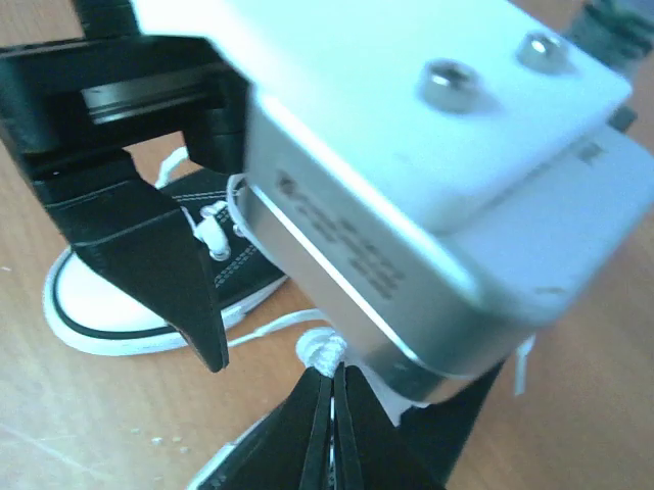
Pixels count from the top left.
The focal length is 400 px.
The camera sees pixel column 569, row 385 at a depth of 21.5 cm.
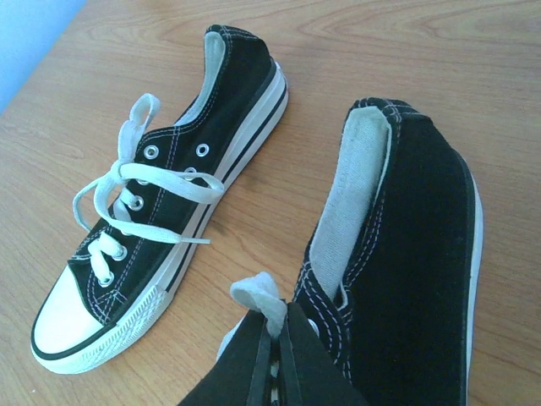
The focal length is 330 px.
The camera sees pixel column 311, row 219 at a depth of 19.7 cm.
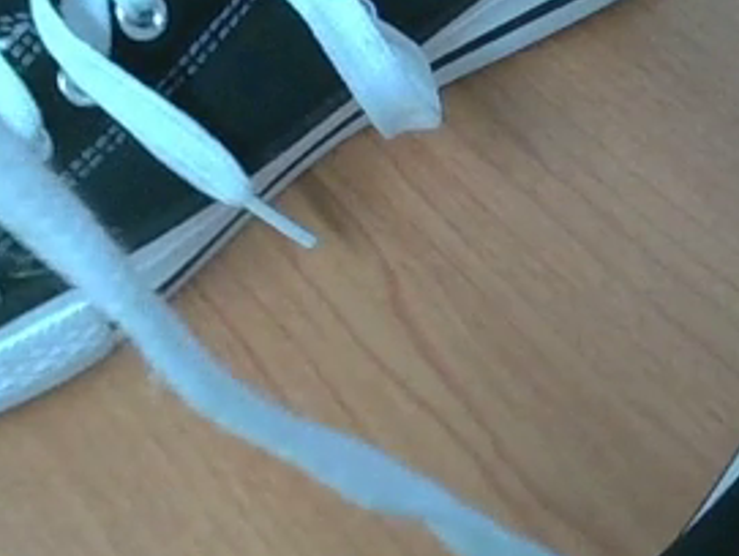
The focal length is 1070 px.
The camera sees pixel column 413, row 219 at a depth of 22.5 cm.
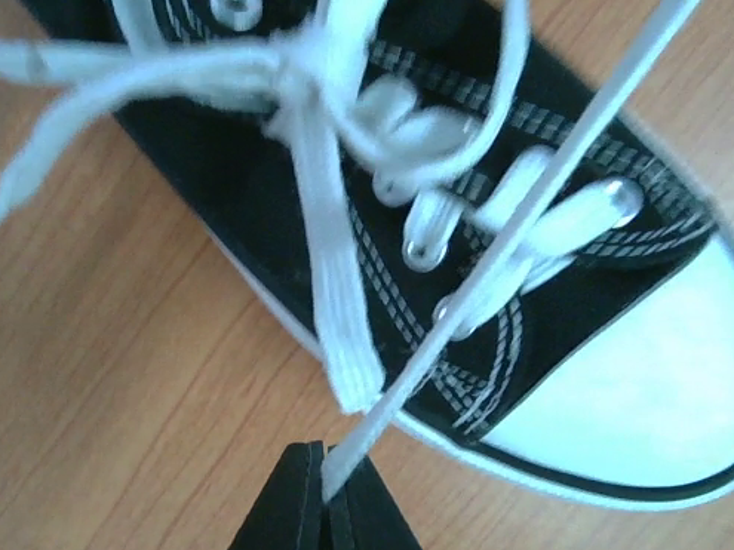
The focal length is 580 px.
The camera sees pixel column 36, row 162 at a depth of 10.6 cm.
